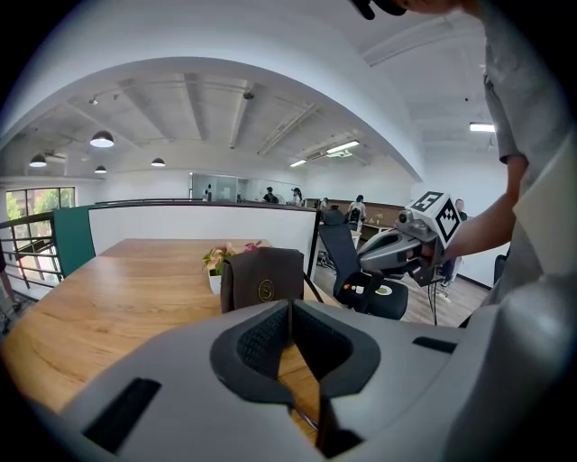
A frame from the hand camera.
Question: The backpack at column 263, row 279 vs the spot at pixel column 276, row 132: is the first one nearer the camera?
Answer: yes

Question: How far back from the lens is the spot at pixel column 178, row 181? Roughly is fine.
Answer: about 435cm

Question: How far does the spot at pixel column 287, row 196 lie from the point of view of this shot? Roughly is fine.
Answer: about 594cm

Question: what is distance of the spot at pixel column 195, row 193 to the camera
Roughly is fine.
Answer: about 483cm

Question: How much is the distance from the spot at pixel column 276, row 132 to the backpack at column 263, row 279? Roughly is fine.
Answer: about 505cm

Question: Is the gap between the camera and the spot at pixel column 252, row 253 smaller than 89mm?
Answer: no

